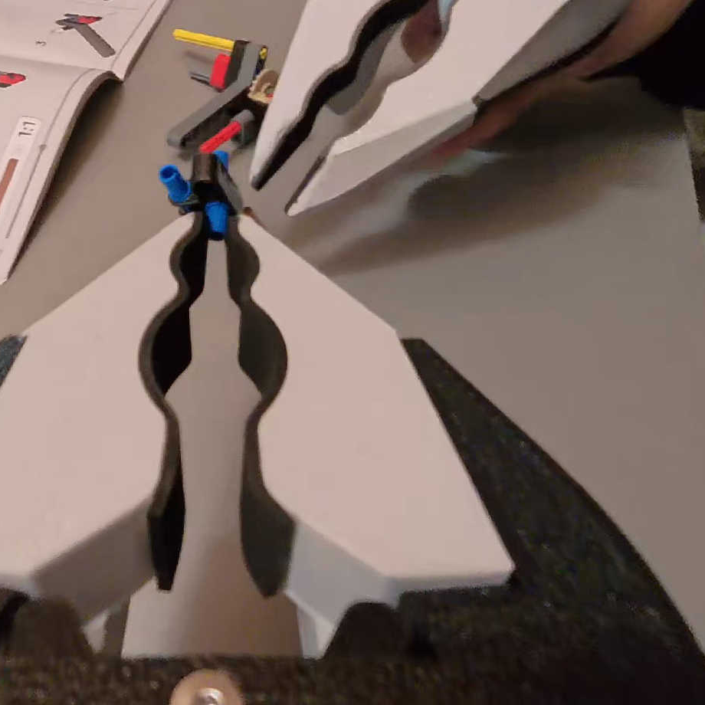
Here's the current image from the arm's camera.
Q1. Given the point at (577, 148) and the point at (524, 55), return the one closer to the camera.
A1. point at (524, 55)

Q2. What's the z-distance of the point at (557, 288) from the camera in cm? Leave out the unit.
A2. 25.1

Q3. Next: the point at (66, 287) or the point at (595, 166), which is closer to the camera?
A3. point at (66, 287)

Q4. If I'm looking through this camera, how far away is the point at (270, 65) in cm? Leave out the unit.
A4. 29.8

